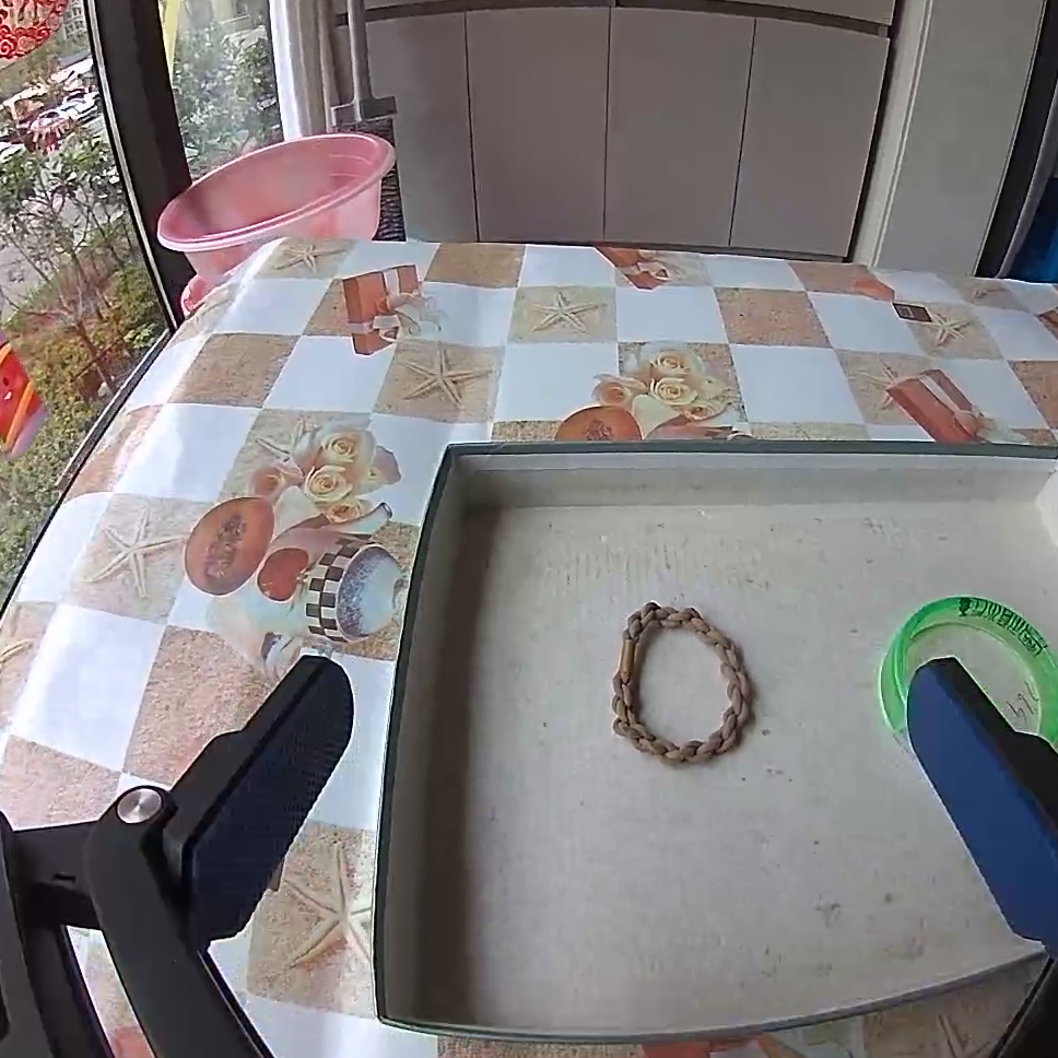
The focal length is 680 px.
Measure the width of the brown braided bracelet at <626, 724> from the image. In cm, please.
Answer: About 4.7 cm.
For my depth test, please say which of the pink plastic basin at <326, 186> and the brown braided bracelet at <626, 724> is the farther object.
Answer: The pink plastic basin.
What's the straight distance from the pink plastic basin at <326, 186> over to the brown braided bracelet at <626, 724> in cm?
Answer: About 108.4 cm.
